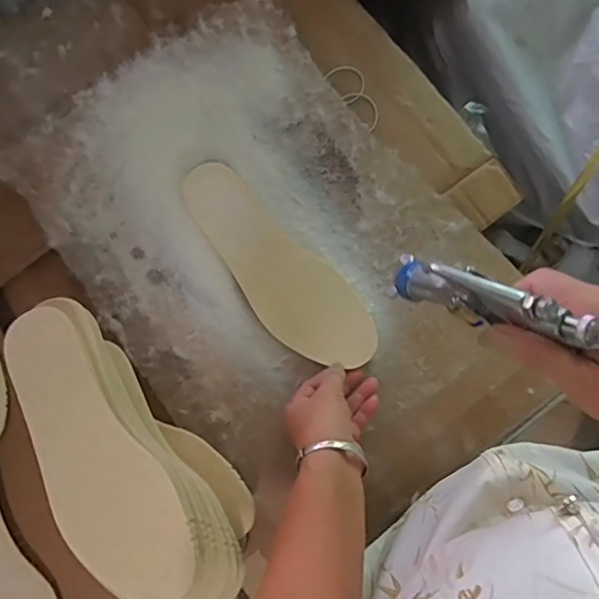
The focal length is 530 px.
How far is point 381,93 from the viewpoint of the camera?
603mm

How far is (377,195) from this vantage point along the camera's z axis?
569mm

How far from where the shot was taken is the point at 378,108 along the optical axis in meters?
0.602

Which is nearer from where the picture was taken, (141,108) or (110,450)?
(110,450)

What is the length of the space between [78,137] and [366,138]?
12.46 inches

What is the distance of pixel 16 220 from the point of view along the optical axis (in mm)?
598

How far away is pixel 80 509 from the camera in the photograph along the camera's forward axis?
427 mm

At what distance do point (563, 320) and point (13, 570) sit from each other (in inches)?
21.13

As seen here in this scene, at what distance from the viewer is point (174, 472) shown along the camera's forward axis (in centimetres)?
45.6

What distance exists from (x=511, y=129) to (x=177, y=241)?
0.422 meters

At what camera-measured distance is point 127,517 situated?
42.6 cm

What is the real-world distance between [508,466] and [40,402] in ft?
1.247

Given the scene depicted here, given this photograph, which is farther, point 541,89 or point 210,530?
point 541,89

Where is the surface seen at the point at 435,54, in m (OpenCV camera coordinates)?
(0.188, -0.338, 0.729)

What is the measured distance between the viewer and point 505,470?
15.55 inches

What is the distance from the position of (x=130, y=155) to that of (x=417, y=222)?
322 millimetres

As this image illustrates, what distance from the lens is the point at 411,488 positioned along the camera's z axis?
54.0cm

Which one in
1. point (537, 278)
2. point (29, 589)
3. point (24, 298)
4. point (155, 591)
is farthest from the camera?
point (24, 298)

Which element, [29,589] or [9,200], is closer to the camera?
[29,589]

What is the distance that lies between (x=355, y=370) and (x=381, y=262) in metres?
0.118

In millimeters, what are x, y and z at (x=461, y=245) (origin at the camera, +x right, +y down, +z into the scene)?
(171, -56, 557)

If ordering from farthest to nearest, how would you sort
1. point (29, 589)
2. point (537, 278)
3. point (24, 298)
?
1. point (24, 298)
2. point (29, 589)
3. point (537, 278)

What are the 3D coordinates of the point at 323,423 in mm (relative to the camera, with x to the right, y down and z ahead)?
(20, 106, 451)
